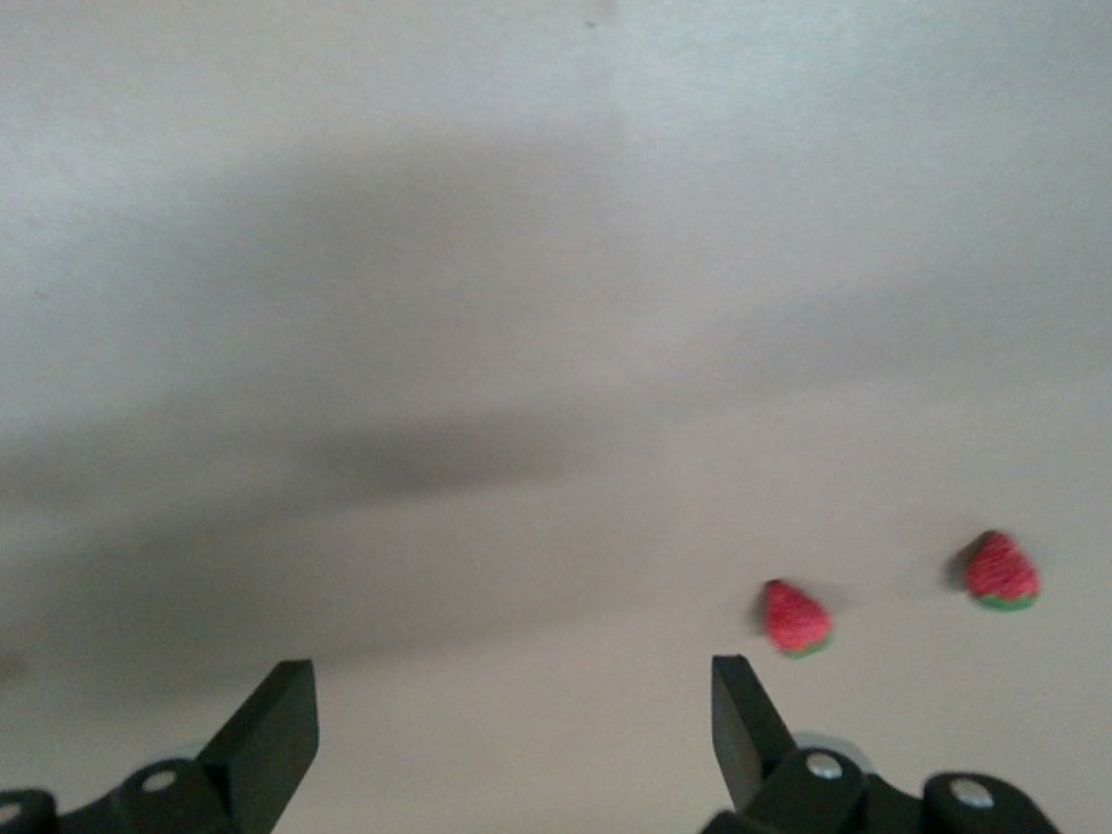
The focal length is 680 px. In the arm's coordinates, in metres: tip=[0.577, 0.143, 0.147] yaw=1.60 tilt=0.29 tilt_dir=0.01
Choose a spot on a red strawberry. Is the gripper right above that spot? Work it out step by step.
Red strawberry: at (796, 624)
Where the gripper would land: (533, 420)
Error right in the picture ≈ 0.126 m
Error up in the picture ≈ -0.105 m
Picture right, in the arm's axes = (cos(yaw), sin(yaw)) = (cos(1.60), sin(1.60)) = (-0.029, 1.000)
Picture up, in the arm's axes = (-sin(yaw), cos(yaw)) = (-1.000, -0.029)
Move = error right * picture right + error up * picture up = 0.126 * (-0.029, 1.000) + (-0.105) * (-1.000, -0.029) = (0.101, 0.129) m
New position = tip + move = (0.577, 0.143) + (0.101, 0.129) = (0.678, 0.272) m
Length of the move = sqrt(0.101^2 + 0.129^2) = 0.164 m
Lined up (within 0.02 m)? 0.164 >= 0.02, so no
